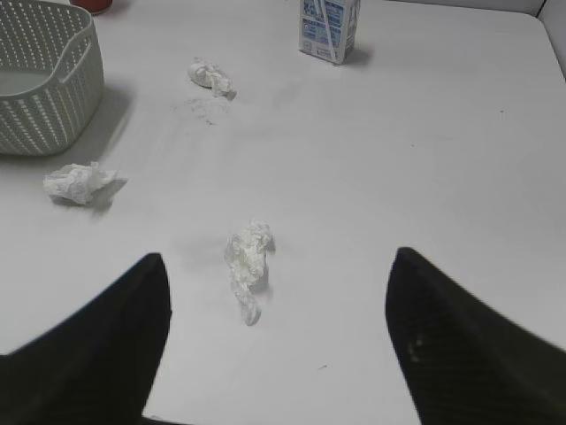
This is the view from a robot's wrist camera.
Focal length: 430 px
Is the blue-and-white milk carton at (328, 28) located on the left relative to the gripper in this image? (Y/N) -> N
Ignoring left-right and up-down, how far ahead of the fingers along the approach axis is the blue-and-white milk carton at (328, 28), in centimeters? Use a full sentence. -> Depth-wise, along the approach, the blue-and-white milk carton at (328, 28) lies in front of the fingers by 43.7 centimeters.
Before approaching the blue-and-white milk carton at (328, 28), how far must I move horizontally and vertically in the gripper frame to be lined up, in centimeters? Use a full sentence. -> It's 6.4 centimeters to the right and 4.1 centimeters up in the gripper's frame.
